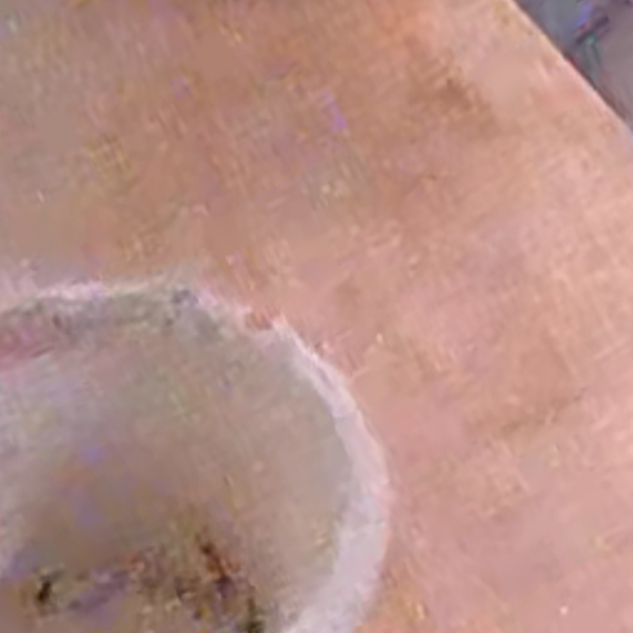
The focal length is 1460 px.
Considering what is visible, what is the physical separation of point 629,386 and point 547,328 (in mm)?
60

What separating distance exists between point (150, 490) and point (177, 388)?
6.2cm

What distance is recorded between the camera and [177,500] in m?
0.729

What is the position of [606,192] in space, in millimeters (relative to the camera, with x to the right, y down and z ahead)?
(192, -82, 994)

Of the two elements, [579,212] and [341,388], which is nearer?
[341,388]

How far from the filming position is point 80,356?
681mm

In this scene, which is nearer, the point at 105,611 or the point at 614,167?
the point at 105,611

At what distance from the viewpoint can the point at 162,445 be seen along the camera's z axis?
71.5 centimetres

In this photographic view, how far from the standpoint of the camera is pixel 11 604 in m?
0.730

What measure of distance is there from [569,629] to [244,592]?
16.5cm

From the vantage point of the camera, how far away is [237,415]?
2.336ft

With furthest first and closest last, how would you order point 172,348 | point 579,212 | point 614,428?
point 579,212 > point 614,428 > point 172,348

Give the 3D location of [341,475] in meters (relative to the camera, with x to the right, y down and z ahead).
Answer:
(0.012, 0.080, 0.733)

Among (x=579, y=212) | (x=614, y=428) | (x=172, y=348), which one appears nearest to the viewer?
(x=172, y=348)

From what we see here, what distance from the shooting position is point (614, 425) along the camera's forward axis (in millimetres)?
842

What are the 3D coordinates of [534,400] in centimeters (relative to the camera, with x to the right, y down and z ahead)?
(12.5, 4.9, 84.8)

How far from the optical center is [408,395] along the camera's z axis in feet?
2.716

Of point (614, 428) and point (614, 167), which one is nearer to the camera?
point (614, 428)

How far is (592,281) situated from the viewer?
3.064ft

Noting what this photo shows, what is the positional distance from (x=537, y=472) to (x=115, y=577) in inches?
9.38

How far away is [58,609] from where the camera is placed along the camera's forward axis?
29.04 inches

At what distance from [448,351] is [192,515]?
210 millimetres

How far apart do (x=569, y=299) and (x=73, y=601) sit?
369 millimetres
